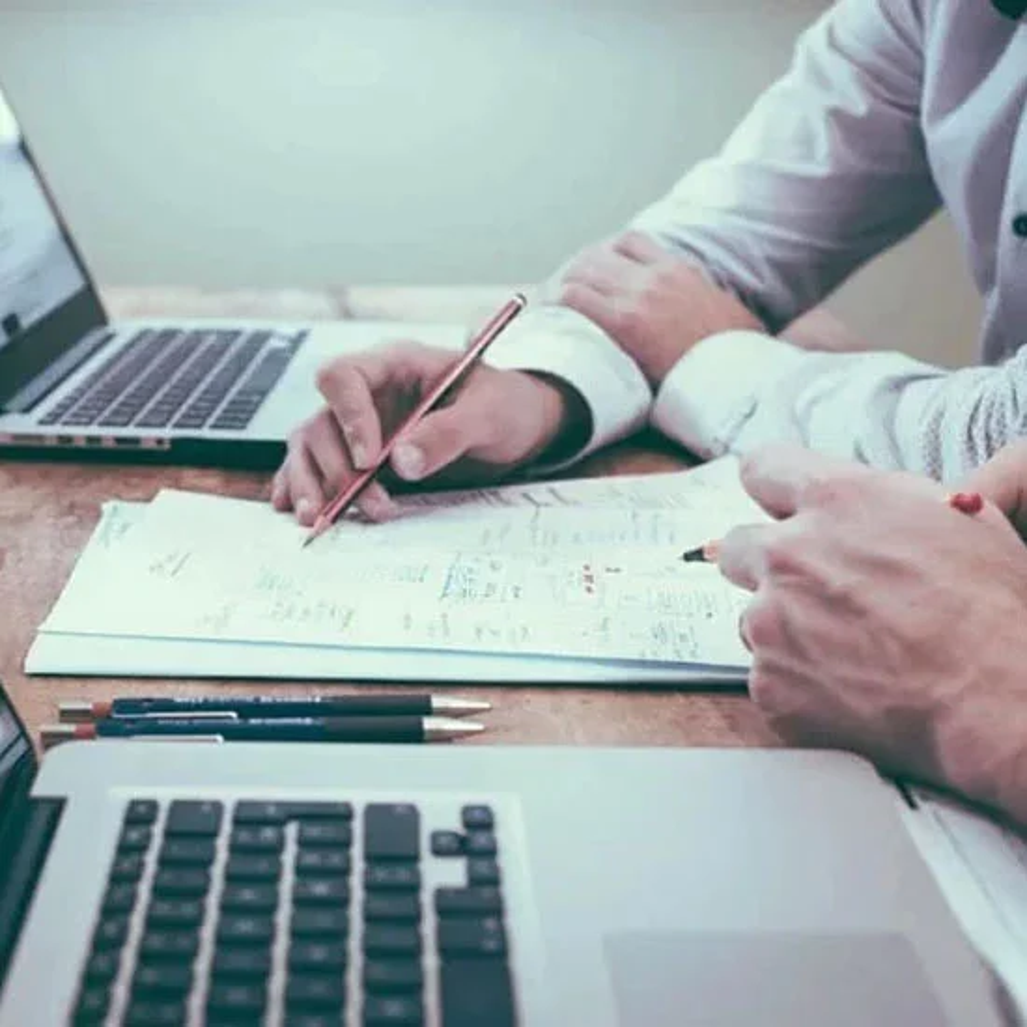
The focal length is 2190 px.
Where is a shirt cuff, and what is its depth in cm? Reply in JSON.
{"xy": [577, 370], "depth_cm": 104.0}
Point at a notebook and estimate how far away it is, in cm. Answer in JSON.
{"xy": [413, 589], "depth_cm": 85.2}
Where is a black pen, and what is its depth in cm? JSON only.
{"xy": [271, 729], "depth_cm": 75.2}
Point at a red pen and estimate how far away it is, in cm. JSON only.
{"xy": [417, 415], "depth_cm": 94.8}
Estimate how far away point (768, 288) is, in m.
1.204
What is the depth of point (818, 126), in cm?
119.0
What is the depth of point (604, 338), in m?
1.088
